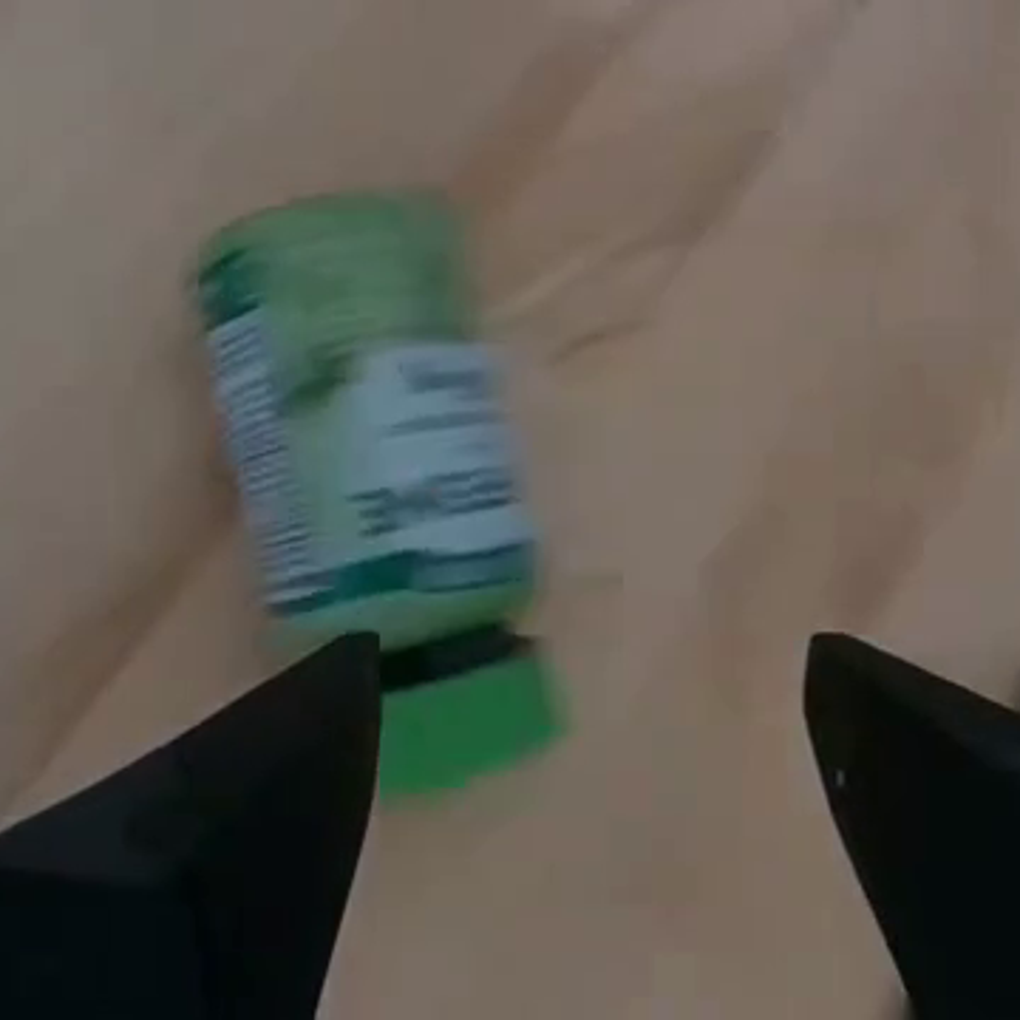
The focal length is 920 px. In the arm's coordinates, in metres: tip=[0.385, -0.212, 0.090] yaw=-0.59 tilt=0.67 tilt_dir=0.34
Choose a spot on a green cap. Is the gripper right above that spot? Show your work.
Green cap: pixel (468, 721)
Going straight down, the gripper lands at: (470, 679)
Error right in the picture ~ 0.000 m
Error up in the picture ~ -0.007 m
Picture right, in the arm's axes = (cos(yaw), sin(yaw)) = (cos(-0.59), sin(-0.59)) = (0.831, -0.556)
Picture up, in the arm's axes = (-sin(yaw), cos(yaw)) = (0.556, 0.831)
Move = error right * picture right + error up * picture up = 0.000 * (0.831, -0.556) + (-0.007) * (0.556, 0.831) = (-0.004, -0.006) m
Target = tip + move = (0.385, -0.212) + (-0.004, -0.006) = (0.381, -0.218) m
Distance to move = sqrt((-0.004)**2 + (-0.006)**2) = 0.007 m
Lined up (within 0.02 m)? 0.007 < 0.02, so yes
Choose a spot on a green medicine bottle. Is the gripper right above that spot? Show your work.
Green medicine bottle: pixel (355, 369)
Going straight down, the gripper lands at: (470, 679)
Error right in the picture ~ -0.021 m
Error up in the picture ~ 0.048 m
Picture right, in the arm's axes = (cos(yaw), sin(yaw)) = (cos(-0.59), sin(-0.59)) = (0.831, -0.556)
Picture up, in the arm's axes = (-sin(yaw), cos(yaw)) = (0.556, 0.831)
Move = error right * picture right + error up * picture up = -0.021 * (0.831, -0.556) + 0.048 * (0.556, 0.831) = (0.009, 0.052) m
Target = tip + move = (0.385, -0.212) + (0.009, 0.052) = (0.394, -0.160) m
Distance to move = sqrt(0.009**2 + 0.052**2) = 0.053 m
Lined up (within 0.02 m)? 0.053 >= 0.02, so no
